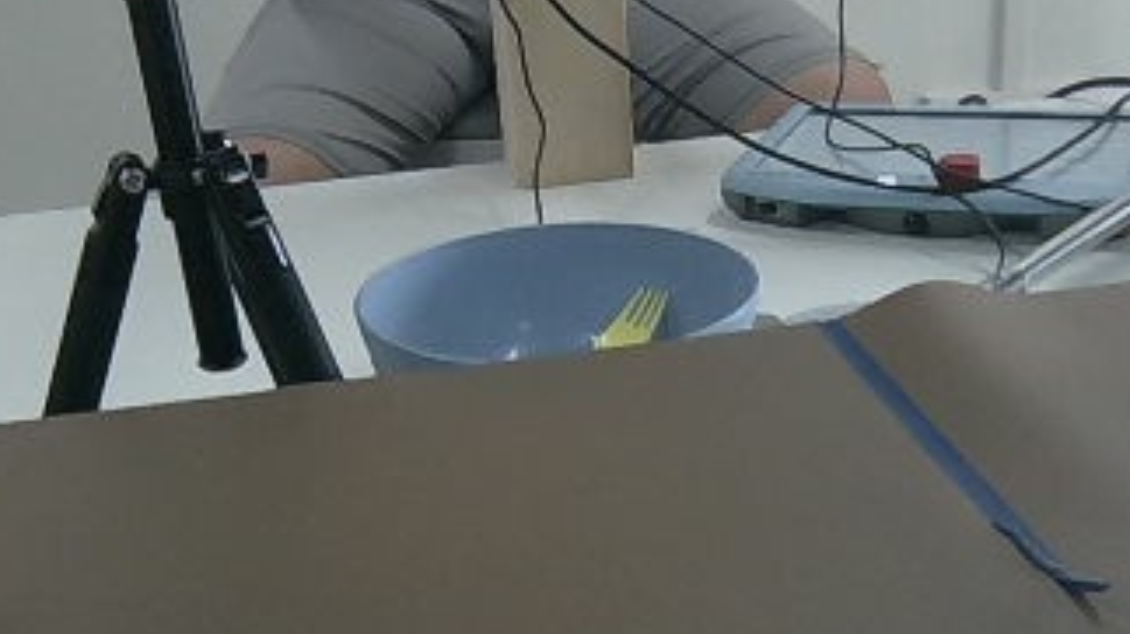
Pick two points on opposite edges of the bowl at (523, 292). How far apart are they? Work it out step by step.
Actual size ≈ 19.3 cm
Opposite edges: (359, 313), (751, 264)
Size in pixels = √((751 - 359)² + (313 - 264)²) = 395 px
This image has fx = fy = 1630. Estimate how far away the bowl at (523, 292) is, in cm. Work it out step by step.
Distance from the camera = focal length · actual size / size in pixels = 1630 · 19.3 / 395 = 79.6 cm
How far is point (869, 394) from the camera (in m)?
0.63
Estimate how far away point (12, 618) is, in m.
0.52
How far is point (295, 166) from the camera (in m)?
1.35
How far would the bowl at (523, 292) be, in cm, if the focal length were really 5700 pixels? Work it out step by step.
Distance from the camera = focal length · actual size / size in pixels = 5700 · 19.3 / 395 = 278.5 cm
